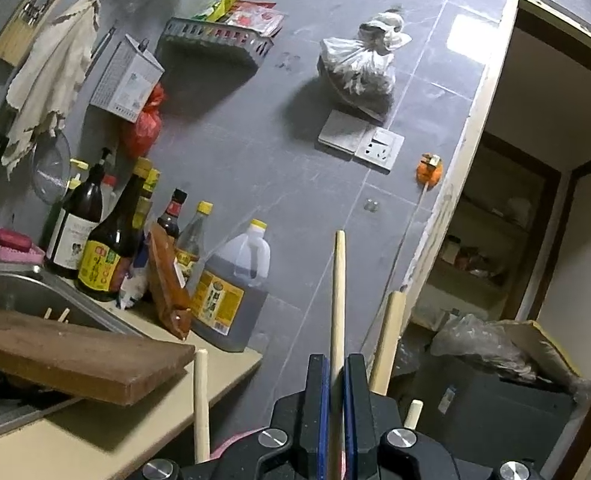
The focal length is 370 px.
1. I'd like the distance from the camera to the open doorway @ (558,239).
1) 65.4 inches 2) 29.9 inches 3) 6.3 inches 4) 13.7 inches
1
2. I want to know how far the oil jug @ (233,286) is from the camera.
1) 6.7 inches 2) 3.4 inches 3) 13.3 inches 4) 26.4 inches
4
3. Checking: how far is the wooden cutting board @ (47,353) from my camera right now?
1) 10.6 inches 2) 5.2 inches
1
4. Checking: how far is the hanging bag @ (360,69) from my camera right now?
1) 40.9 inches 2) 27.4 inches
2
